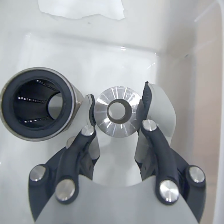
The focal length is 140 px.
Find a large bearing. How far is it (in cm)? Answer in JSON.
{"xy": [37, 104], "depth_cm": 12.9}
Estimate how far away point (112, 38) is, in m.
0.17
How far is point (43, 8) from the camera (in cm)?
13.1
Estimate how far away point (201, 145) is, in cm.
9.9
